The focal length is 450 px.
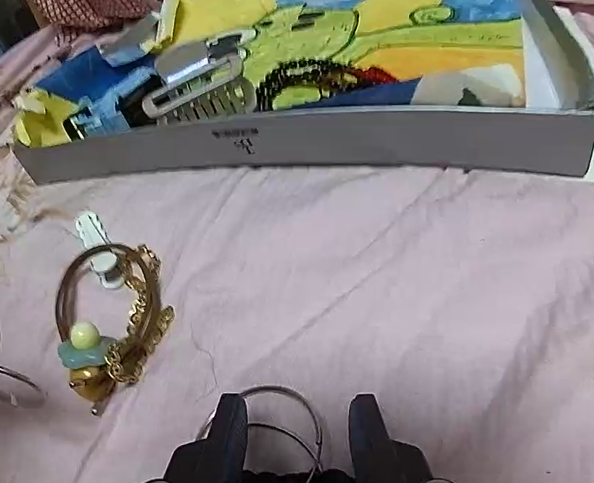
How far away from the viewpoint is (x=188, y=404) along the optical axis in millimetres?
139

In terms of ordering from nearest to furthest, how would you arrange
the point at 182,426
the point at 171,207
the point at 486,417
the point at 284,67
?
the point at 486,417 → the point at 182,426 → the point at 171,207 → the point at 284,67

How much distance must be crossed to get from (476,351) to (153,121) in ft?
0.64

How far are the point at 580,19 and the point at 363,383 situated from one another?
35.8cm

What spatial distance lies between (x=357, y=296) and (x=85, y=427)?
0.11 m

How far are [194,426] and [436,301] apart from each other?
0.295 ft

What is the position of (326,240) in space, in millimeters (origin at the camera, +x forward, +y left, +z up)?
(174, -11, 1)

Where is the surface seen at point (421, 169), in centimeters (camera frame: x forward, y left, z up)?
(19.2, -5.5, 3.3)

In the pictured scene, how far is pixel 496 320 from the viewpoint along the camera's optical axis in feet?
0.43

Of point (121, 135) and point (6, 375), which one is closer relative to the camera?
point (6, 375)

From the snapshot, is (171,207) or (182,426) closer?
(182,426)

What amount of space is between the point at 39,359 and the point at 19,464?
48mm

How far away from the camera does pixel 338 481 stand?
109mm

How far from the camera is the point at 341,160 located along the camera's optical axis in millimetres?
204

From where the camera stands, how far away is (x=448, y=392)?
12.0cm

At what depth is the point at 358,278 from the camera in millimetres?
158

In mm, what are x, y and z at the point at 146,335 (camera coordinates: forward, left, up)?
(162, 58, -35)

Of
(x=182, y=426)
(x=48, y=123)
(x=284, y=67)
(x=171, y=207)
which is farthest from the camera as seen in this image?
(x=48, y=123)

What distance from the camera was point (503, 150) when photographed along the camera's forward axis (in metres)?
0.17

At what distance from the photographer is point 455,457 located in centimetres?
10.6

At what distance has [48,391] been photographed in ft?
0.50

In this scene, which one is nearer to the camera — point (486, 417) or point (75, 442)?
point (486, 417)

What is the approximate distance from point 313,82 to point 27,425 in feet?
0.78
